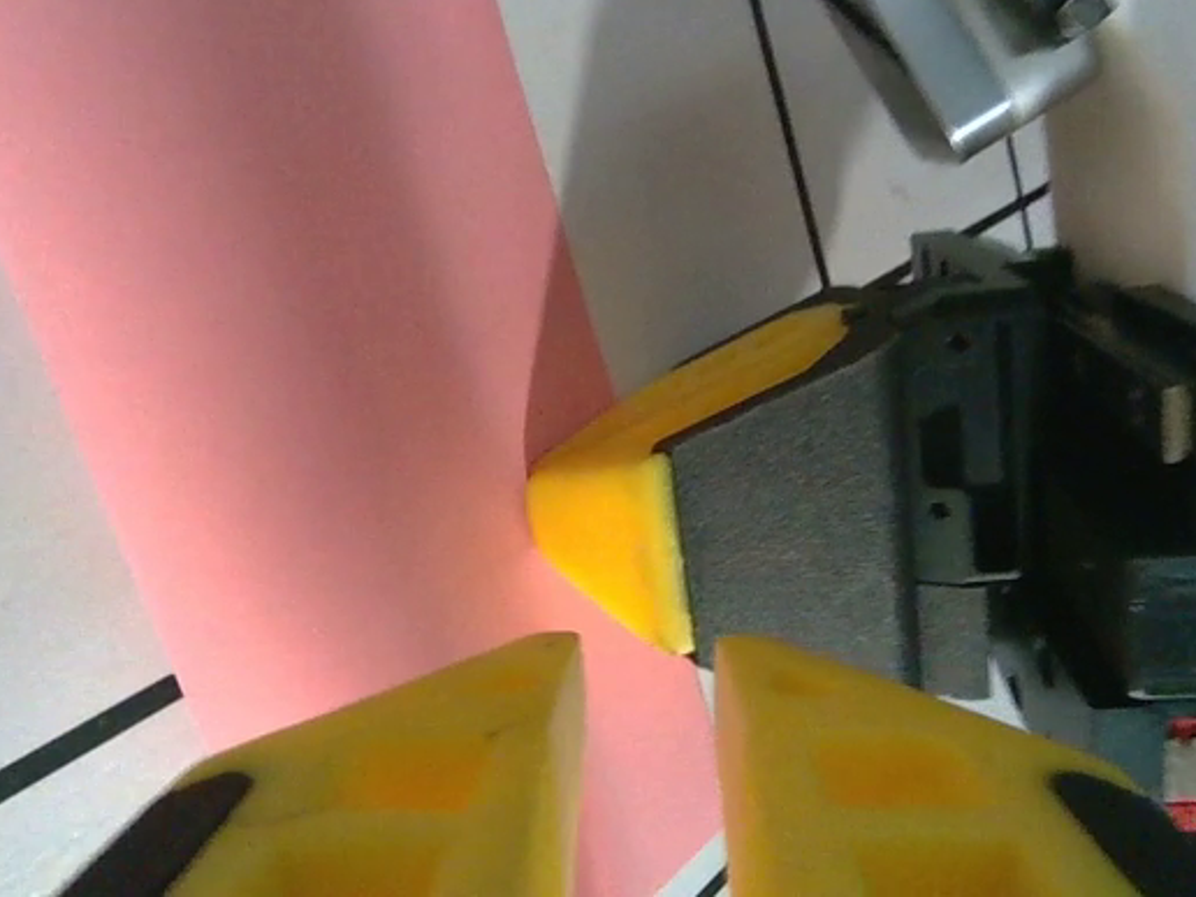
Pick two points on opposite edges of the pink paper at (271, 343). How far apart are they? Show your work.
Actual size ~ 8.4 cm
Endpoints: (64, 407), (567, 252)
Apparent size = sqrt((567 - 64)**2 + (407 - 252)**2) = 526 px
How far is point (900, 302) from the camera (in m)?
0.142
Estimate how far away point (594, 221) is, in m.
0.175
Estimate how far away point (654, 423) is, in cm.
15.1
